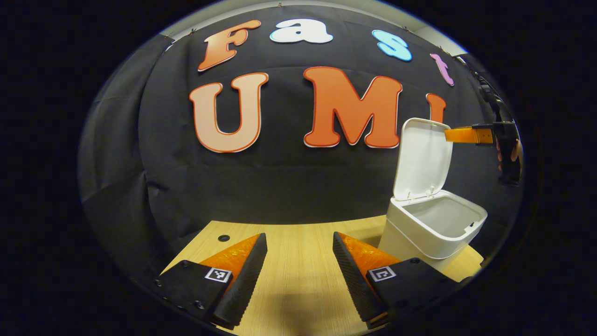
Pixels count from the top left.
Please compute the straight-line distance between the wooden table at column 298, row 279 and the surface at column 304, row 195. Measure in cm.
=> 35.3 centimetres
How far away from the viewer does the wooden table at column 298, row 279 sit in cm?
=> 32.9 centimetres
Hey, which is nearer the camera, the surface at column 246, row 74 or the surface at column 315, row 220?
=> the surface at column 246, row 74
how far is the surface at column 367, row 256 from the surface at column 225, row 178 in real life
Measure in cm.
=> 56.6 centimetres
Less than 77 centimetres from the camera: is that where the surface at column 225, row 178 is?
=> yes
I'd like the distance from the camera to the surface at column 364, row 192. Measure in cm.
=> 57.5 centimetres
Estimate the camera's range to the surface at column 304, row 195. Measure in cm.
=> 57.3 centimetres
